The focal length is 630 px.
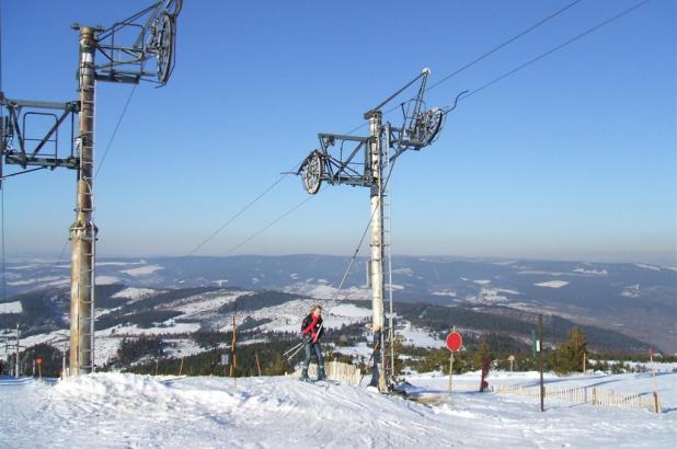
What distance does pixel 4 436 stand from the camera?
10.7 m

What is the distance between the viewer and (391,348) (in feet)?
67.8

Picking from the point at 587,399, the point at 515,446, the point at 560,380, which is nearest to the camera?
the point at 515,446

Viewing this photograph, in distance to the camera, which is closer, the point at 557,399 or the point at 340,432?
the point at 340,432

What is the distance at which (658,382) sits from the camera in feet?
116

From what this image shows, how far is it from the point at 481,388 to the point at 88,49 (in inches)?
804

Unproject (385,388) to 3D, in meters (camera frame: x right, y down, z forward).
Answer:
(1.49, 5.25, 20.05)

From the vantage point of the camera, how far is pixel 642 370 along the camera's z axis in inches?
2096

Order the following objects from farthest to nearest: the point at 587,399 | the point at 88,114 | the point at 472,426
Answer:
1. the point at 587,399
2. the point at 88,114
3. the point at 472,426

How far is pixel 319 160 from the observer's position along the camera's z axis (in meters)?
22.6

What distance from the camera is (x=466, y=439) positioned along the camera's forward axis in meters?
13.8

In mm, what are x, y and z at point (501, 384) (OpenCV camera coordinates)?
(9226, 9101, 35469)

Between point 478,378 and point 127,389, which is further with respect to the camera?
point 478,378

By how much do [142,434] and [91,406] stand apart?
2.78 m

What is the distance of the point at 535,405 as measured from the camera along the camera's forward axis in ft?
68.7

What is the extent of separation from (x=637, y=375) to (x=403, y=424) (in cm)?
3167

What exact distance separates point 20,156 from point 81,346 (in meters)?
5.98

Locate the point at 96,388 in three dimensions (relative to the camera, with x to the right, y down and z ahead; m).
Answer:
(-5.74, 3.89, 14.86)

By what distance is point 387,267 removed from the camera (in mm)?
21125

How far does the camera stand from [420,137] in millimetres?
22344

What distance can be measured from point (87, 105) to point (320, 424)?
39.8 feet

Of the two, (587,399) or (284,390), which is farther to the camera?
(587,399)

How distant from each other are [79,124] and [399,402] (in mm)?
12604
